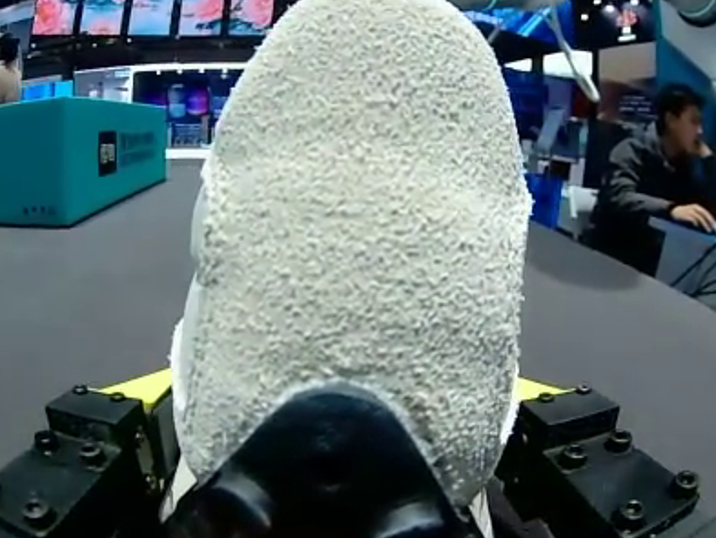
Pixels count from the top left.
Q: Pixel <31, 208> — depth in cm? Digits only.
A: 30.6
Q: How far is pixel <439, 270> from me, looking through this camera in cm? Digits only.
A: 6.0
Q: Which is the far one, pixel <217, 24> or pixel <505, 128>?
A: pixel <217, 24>
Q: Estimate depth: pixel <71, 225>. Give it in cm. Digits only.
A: 33.3
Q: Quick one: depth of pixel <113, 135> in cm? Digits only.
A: 40.5
